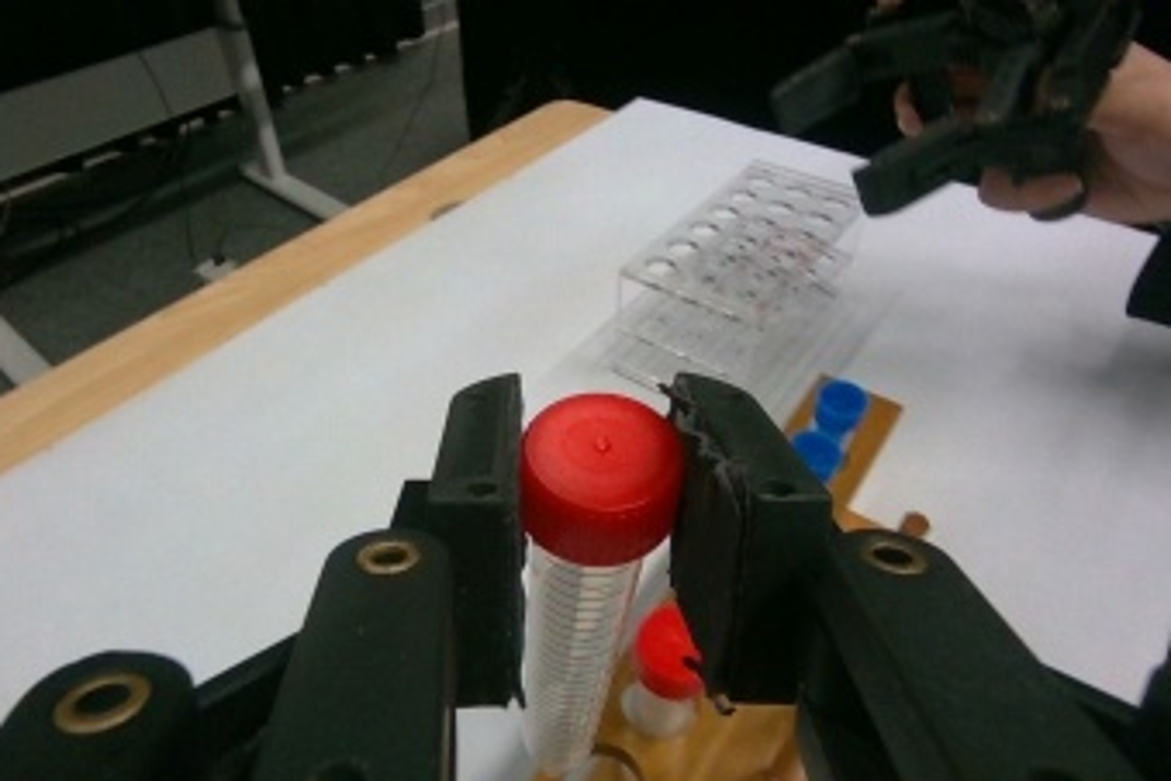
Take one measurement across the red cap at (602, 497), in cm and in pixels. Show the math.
True size ≈ 2.1 cm
Edge pixels: (602, 395), (602, 565)
Size in the image = 565 − 395 = 170 px
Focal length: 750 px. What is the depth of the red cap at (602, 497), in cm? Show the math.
Depth = focal length × true size ÷ size in the image = 750 × 2.1 ÷ 170 = 9.3 cm
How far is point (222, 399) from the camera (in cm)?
44.7
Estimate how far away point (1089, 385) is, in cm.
42.7
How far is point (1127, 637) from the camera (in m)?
0.317
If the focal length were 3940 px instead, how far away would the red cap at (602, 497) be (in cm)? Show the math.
Depth = focal length × true size ÷ size in the image = 3940 × 2.1 ÷ 170 = 48.7 cm
